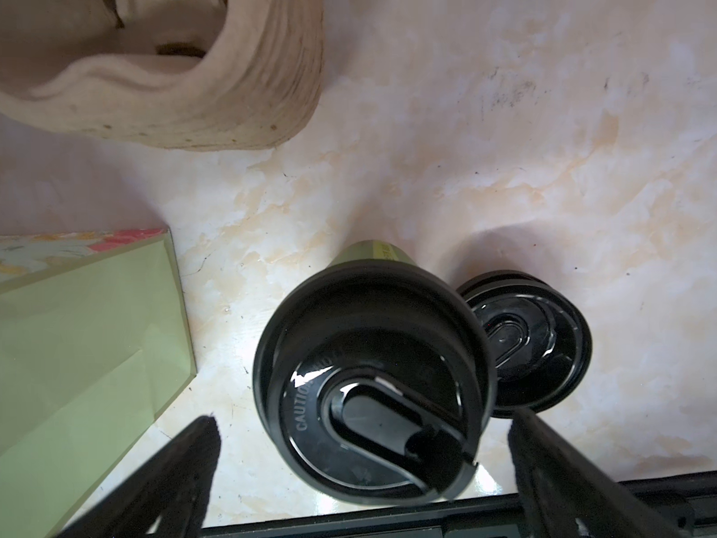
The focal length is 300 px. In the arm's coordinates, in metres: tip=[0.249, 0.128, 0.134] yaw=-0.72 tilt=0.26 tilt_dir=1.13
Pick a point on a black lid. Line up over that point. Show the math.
Black lid: pixel (373, 370)
Where the gripper would land: (360, 418)
Gap right in the picture: about 0.003 m
Gap up in the picture: about 0.016 m
Picture right, in the arm's axes = (cos(yaw), sin(yaw)) = (cos(-0.72), sin(-0.72)) = (0.752, -0.659)
Picture up, in the arm's axes = (-sin(yaw), cos(yaw)) = (0.659, 0.752)
Move = gap right * picture right + gap up * picture up = 0.003 * (0.752, -0.659) + 0.016 * (0.659, 0.752) = (0.013, 0.010) m
Goal = tip + move = (0.249, 0.128) + (0.013, 0.010) = (0.262, 0.138) m
Length of the move = sqrt(0.013^2 + 0.010^2) = 0.016 m
Lined up already (within 0.02 m)? 0.016 < 0.02, so yes
